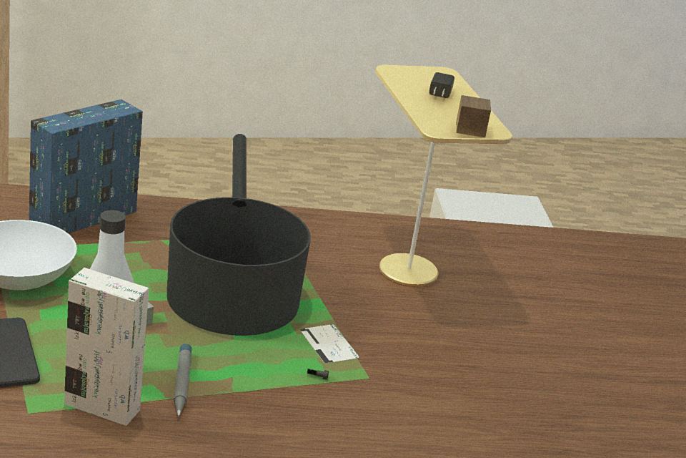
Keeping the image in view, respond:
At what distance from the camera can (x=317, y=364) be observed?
1.65 m

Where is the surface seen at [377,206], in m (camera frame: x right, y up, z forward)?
(0.118, 0.076, 4.081)

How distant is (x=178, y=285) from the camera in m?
1.68

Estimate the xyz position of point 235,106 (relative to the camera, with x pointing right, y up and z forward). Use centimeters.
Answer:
(-38.9, 44.3, 434.8)

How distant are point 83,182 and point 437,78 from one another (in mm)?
562

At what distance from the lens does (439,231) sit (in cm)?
204.1

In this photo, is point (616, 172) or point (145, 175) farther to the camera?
point (616, 172)

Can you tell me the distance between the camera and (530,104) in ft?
15.51

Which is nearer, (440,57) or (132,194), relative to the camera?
(132,194)

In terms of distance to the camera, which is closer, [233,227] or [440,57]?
[233,227]

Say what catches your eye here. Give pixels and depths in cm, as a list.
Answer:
- cube (473, 116): 165.1 cm
- box (84, 164): 182.7 cm

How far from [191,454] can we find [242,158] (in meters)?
0.57

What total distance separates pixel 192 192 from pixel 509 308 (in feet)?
7.48

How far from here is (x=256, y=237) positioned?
5.974 ft

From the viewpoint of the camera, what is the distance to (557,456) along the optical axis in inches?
60.59

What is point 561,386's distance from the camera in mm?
1681

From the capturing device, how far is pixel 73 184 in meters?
1.83

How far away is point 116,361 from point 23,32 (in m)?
2.79
